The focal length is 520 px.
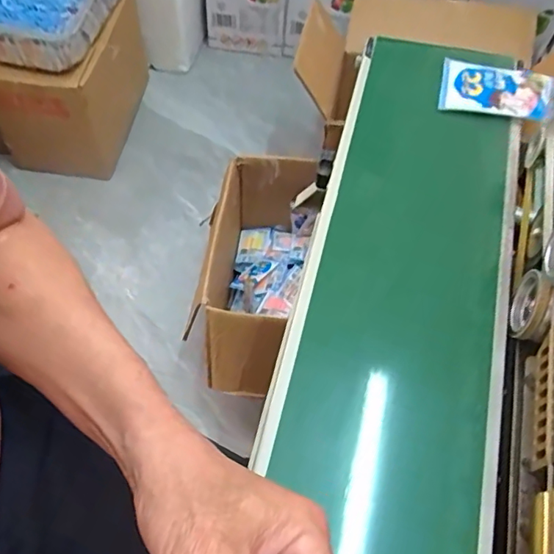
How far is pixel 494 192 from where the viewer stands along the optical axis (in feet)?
1.742

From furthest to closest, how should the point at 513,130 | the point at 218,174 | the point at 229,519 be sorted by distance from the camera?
1. the point at 218,174
2. the point at 513,130
3. the point at 229,519

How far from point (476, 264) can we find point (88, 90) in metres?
1.123

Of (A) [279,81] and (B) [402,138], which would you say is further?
(A) [279,81]

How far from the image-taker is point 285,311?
96.1cm

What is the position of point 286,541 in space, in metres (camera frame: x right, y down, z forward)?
(0.004, 0.121, 0.221)

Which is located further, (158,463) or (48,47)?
(48,47)

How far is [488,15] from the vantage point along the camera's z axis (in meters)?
1.282

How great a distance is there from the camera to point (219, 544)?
206 mm

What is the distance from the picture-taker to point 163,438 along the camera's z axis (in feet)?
0.792

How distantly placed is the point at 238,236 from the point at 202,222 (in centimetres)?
15.6

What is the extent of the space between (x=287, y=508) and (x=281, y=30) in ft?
5.235

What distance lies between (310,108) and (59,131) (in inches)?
23.96

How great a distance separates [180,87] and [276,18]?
1.073ft

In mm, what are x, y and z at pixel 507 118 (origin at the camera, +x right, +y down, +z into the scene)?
(203, -136, 512)

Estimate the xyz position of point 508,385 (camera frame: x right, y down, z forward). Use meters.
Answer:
(0.168, 0.081, 0.385)

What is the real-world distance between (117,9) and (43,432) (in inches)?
44.99

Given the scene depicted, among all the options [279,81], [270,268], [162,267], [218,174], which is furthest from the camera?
[279,81]

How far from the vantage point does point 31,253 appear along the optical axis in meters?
0.315

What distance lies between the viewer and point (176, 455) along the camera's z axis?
23.4cm

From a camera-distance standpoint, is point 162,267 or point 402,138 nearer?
point 402,138

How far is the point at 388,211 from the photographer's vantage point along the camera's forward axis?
2.058ft

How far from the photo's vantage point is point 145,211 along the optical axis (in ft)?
4.316
